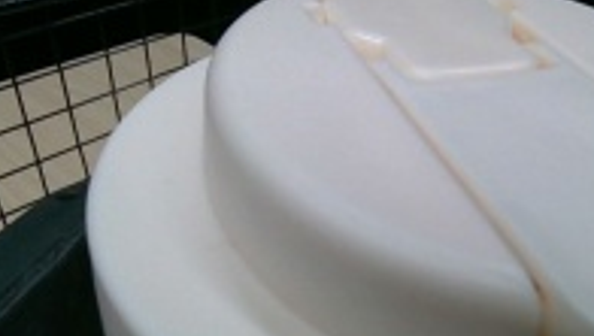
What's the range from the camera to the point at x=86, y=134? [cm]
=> 42.3 centimetres
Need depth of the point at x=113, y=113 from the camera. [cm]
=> 44.2 centimetres
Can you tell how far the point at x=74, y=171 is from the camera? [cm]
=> 39.3 centimetres
